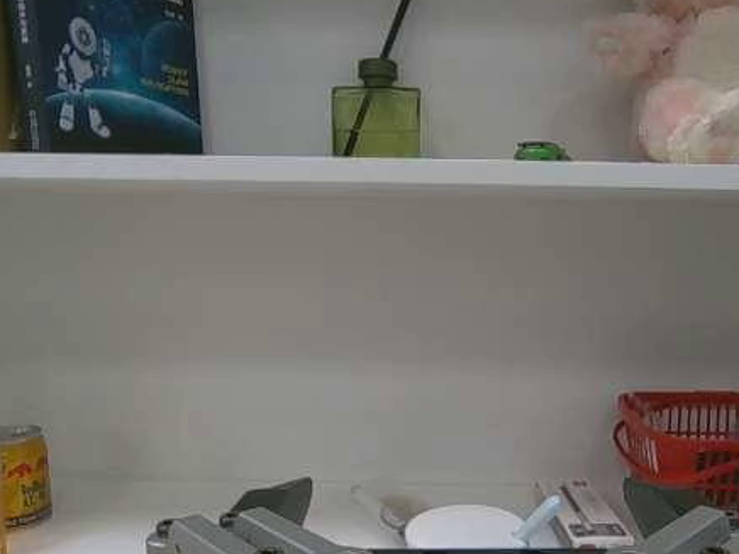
Q: Let me know the depth of point (175, 488). (Unit: centimeters) Digits only.
A: 72.8
Q: How far does the camera sit from point (343, 295) (centimeters)? Digits only.
A: 72.4
Q: 50 cm: is point (448, 256) farther than that from the camera?
A: yes
Q: At what distance from the camera does point (222, 219) appear (centimeters)? Digits only.
A: 73.0
Q: Guess how far point (453, 12) is from the lens. (Unit: centimeters) Digits only.
A: 69.5
Q: Point (382, 270) is how far from the camera (centimeters)? Digits only.
A: 71.8
